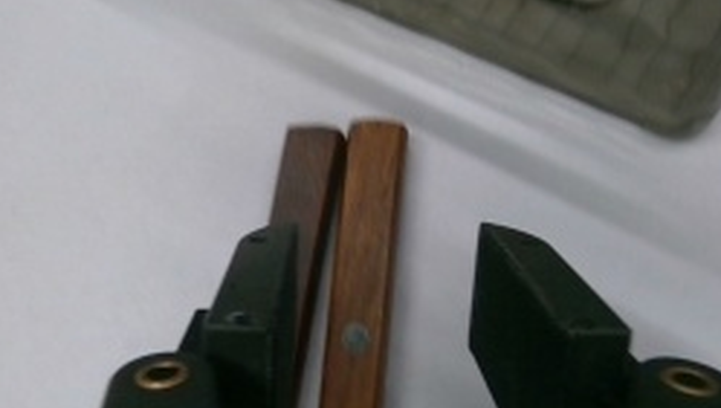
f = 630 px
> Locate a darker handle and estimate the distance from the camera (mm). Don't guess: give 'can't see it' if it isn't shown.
(305, 189), 161 mm
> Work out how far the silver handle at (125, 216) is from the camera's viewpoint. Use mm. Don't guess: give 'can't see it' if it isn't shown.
can't see it
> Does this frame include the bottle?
No
